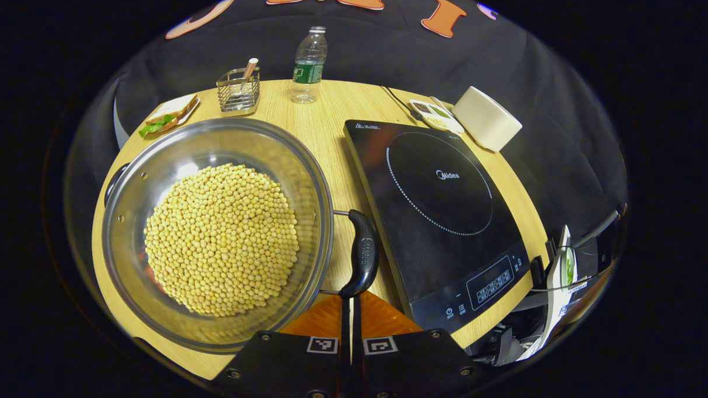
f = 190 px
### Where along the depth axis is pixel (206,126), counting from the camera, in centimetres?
About 15.8 centimetres from the camera.

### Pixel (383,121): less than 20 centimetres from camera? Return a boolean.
false

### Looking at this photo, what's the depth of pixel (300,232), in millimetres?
Roughly 177 millimetres.

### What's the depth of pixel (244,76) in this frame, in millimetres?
I'd estimate 205 millimetres.

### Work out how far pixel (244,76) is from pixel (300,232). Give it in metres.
That's roughly 0.306 metres.

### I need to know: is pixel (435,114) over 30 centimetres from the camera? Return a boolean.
true

